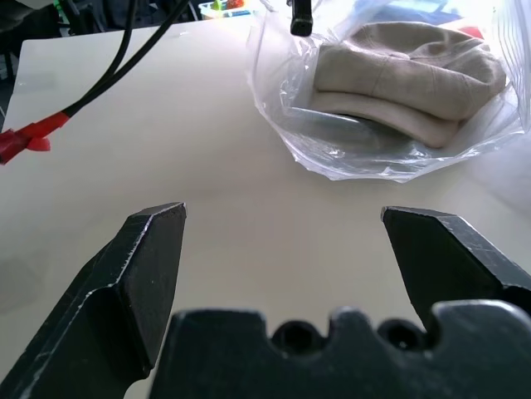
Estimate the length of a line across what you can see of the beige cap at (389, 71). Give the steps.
Actual span ≈ 15.5 cm
Endpoints: (320, 49), (486, 102)
Span in the image = sqrt((486 - 320)^2 + (102 - 49)^2) = 174 px
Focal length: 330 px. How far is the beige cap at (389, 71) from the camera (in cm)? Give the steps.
Distance from the camera = focal length * actual span / span in the image = 330 * 15.5 / 174 = 29.4 cm
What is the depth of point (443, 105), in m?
0.286
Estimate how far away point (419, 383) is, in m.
0.041
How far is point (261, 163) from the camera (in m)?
0.290
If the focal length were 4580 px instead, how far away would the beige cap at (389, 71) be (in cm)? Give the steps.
Distance from the camera = focal length * actual span / span in the image = 4580 * 15.5 / 174 = 408.0 cm
